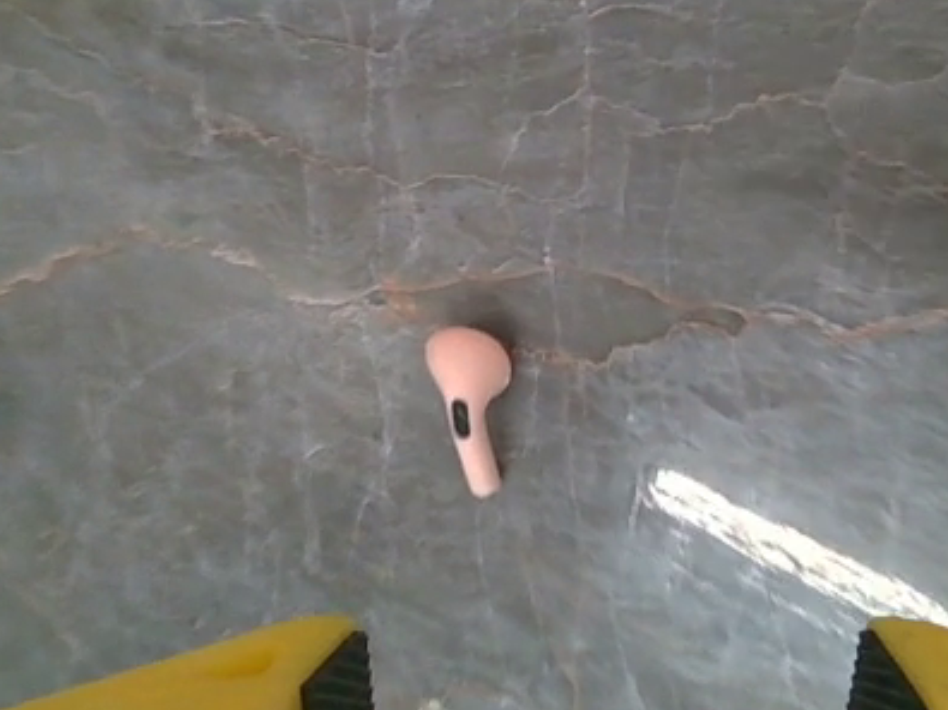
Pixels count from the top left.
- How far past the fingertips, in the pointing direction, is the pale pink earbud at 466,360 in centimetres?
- About 7.8 cm, forward only.
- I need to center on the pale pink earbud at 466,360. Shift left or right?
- Confirmed: left.
